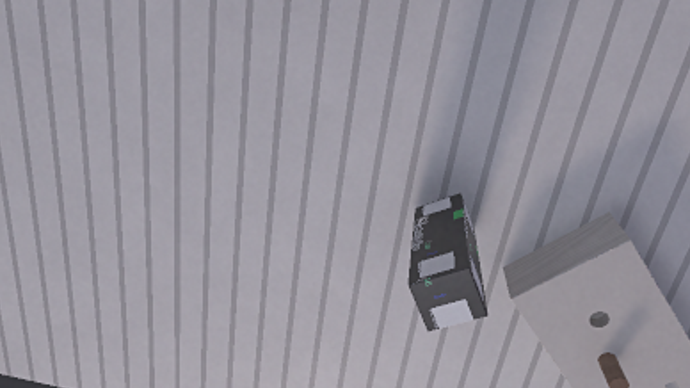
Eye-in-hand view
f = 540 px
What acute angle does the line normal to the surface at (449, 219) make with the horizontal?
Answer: 0 deg
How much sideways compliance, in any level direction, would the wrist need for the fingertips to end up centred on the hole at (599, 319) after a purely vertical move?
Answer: 19cm
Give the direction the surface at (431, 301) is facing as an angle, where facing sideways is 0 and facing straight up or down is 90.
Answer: 90 deg
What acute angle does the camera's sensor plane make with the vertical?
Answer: 68 deg
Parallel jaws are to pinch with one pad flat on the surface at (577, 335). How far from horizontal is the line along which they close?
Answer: 90 deg
